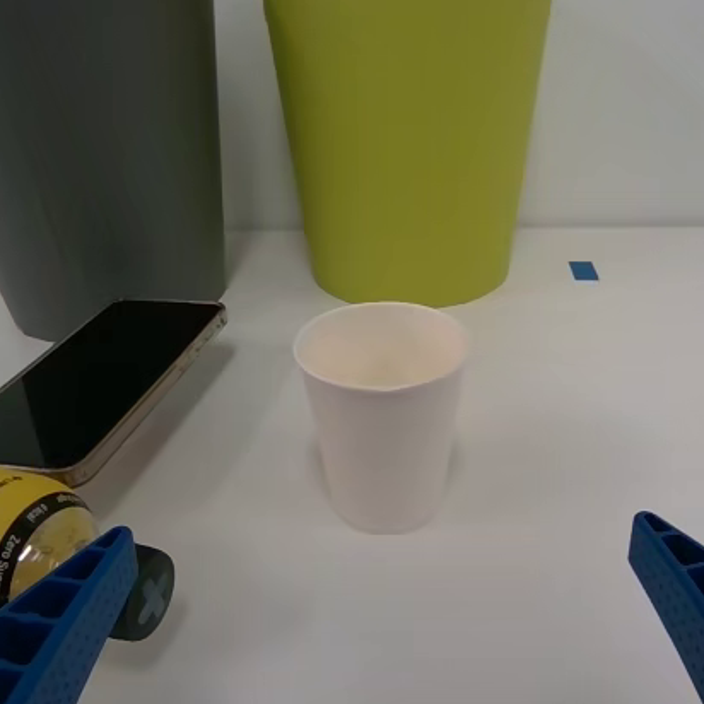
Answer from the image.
Q1. What's the overall length of the small white paper cup at (385, 412) in inches? Roughly is fine. Return JSON.
A1. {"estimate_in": 4}

Q2. How wide does the small white paper cup at (385, 412) measure in inches? Roughly is fine. Return JSON.
A2. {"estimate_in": 2}

